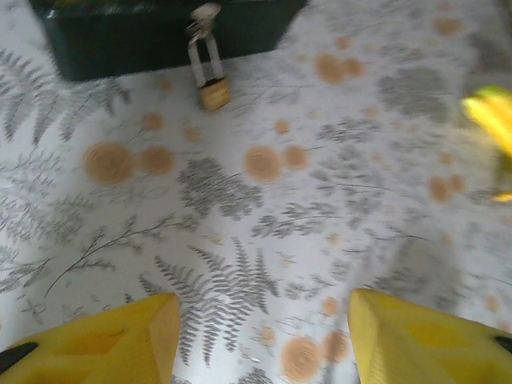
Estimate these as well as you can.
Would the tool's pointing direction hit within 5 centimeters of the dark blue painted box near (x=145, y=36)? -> no
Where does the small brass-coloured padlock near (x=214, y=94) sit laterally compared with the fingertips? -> left: 1.8 inches
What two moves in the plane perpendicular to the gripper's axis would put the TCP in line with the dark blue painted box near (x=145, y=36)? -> left: 3.8 inches and up: 3.0 inches
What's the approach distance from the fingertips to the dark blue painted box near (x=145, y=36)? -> approximately 8.6 inches
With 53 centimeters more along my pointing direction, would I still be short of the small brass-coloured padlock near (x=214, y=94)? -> no
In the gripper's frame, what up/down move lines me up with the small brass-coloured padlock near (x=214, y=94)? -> up: 1.0 inches
